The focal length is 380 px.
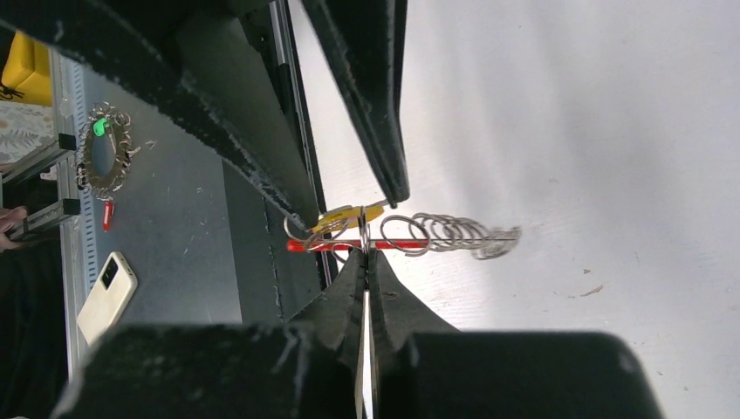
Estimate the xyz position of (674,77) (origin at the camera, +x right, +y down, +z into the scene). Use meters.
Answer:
(0.225, -0.100, 0.276)

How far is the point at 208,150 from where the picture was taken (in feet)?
1.71

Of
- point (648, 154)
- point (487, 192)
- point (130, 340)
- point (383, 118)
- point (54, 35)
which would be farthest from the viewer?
point (487, 192)

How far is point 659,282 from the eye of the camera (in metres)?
0.27

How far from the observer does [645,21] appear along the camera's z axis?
286mm

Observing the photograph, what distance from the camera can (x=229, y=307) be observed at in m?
0.49

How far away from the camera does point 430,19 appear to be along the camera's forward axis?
14.66 inches

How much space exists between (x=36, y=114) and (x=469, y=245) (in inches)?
105.20

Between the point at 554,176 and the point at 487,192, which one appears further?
the point at 487,192

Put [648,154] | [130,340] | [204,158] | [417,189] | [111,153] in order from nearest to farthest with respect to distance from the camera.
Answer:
[130,340] → [648,154] → [417,189] → [204,158] → [111,153]

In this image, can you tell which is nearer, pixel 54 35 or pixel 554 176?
pixel 54 35

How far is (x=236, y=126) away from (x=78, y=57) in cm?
3.5

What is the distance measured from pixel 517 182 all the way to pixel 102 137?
2.260 ft

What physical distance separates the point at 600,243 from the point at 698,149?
0.303ft

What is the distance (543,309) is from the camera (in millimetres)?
311

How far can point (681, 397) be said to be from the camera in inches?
10.44

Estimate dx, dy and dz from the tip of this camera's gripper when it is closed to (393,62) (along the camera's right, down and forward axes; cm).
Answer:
(0.7, -5.4, -5.8)

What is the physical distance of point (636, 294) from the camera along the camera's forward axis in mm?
281

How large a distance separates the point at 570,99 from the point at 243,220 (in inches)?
15.15

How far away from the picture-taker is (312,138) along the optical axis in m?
0.44

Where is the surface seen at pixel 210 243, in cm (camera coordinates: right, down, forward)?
(-21.8, 4.1, 51.2)

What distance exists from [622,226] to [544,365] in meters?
0.31

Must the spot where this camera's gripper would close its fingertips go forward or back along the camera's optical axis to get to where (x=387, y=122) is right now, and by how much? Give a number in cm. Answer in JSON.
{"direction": "back", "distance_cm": 4.6}

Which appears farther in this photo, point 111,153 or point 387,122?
point 111,153

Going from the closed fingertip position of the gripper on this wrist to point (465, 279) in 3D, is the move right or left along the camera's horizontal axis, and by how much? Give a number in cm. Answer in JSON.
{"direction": "right", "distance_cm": 8.8}

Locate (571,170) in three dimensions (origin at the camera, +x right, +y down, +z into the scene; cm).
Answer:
(16.4, -3.5, 30.6)

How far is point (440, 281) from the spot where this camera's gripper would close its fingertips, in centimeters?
22.0
